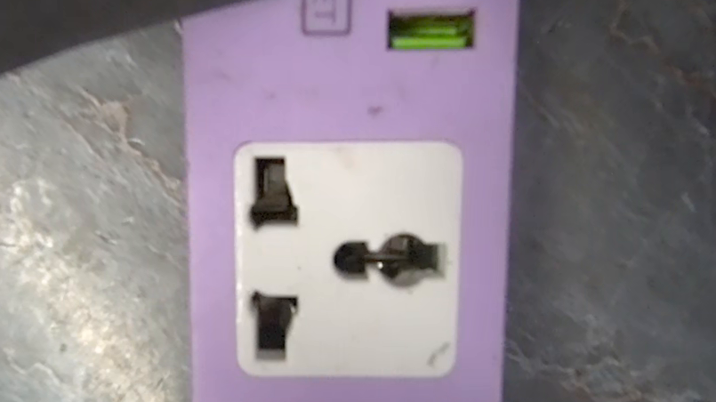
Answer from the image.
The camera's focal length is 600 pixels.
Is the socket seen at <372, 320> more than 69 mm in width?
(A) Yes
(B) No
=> B
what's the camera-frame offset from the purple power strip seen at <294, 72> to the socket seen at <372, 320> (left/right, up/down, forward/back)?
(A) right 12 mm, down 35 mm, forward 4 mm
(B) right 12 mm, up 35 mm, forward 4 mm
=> A
